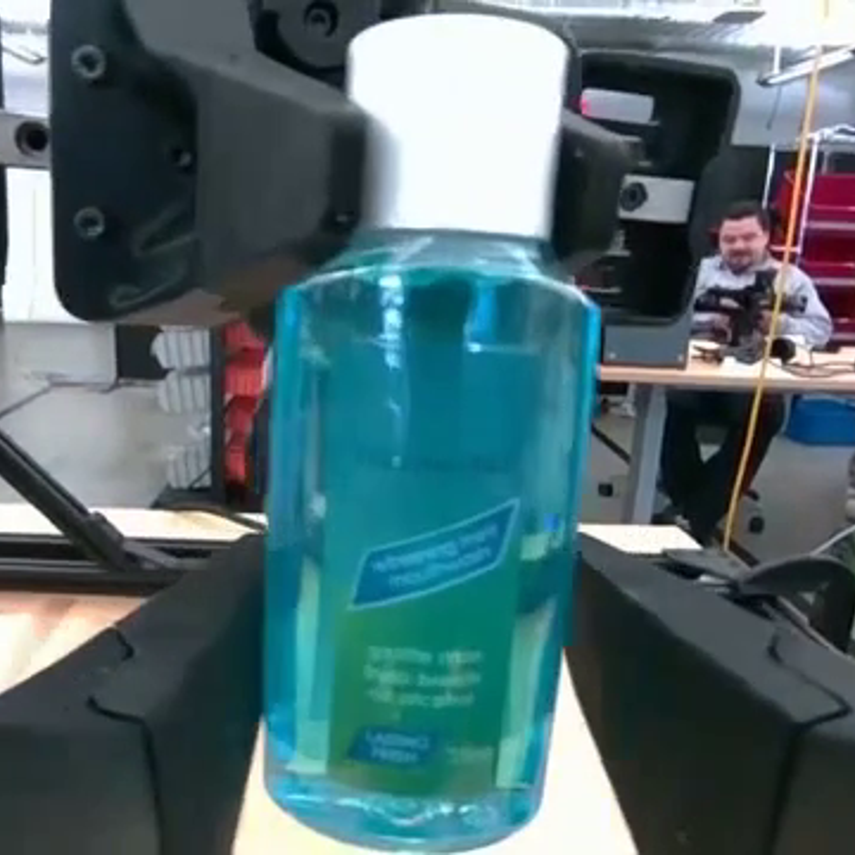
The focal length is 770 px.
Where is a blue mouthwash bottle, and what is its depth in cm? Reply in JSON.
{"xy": [438, 333], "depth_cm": 8.2}
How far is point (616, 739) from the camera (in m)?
0.087
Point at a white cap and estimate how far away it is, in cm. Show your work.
Position in the image: (454, 74)
Opposite edges: (368, 117), (558, 129)
Apparent span = sqrt((558 - 368)^2 + (129 - 117)^2) = 190 px
Actual span ≈ 2.1 cm
Depth = focal length * actual span / apparent span = 770 * 2.1 / 190 = 8.5 cm
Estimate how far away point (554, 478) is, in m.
0.087
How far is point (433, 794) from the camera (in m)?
0.088
